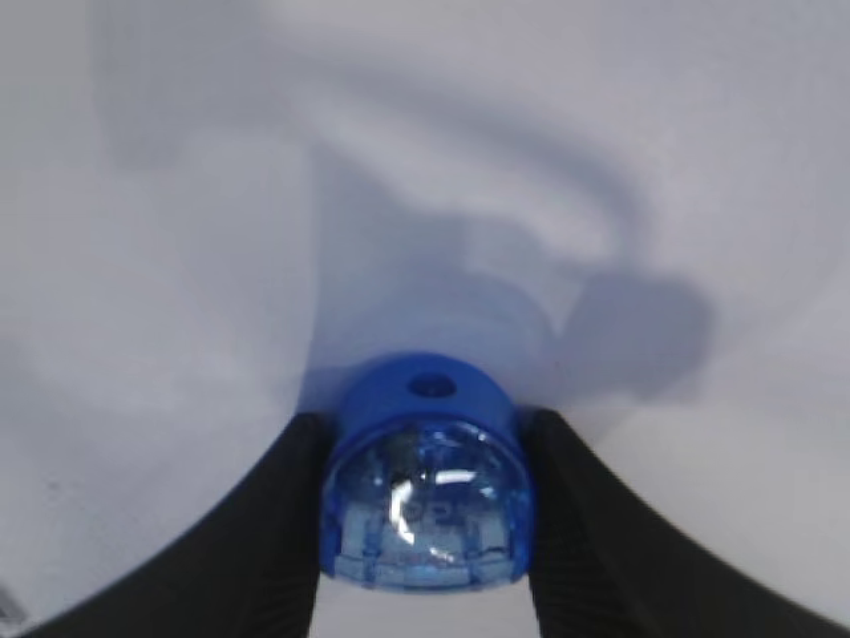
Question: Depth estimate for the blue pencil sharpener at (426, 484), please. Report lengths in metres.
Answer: The depth is 0.100 m.

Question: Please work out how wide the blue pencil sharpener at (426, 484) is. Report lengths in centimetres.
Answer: About 3.1 cm across.

